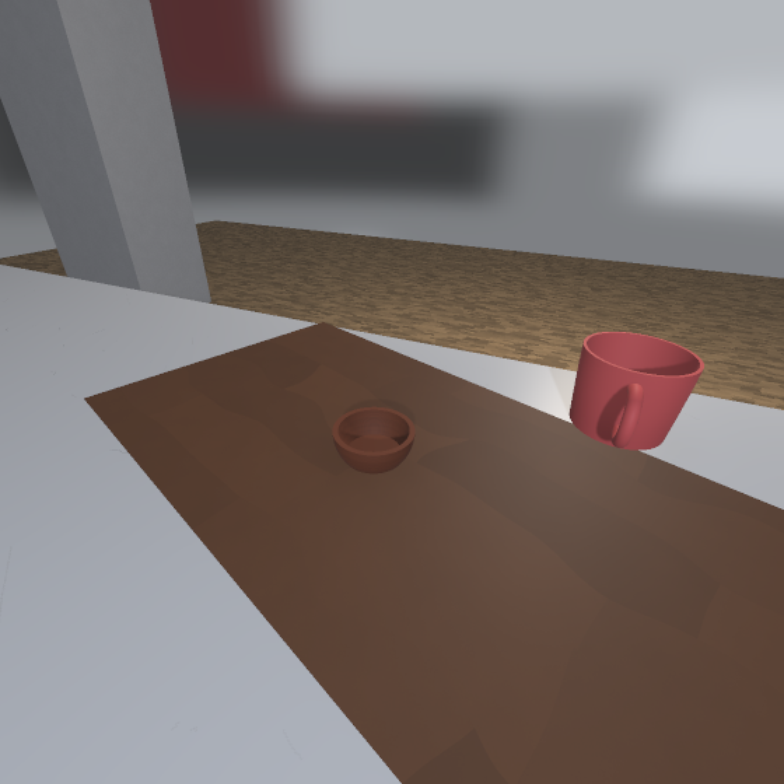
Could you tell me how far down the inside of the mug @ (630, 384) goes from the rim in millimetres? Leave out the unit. 64
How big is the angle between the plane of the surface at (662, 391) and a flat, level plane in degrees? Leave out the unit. 87
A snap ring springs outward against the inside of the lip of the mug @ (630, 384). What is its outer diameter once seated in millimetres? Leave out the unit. 78
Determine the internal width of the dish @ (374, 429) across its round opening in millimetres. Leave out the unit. 52
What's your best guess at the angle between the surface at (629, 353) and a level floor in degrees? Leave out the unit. 87
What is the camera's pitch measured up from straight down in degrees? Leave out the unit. 60
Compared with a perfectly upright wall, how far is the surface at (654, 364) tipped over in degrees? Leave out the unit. 4
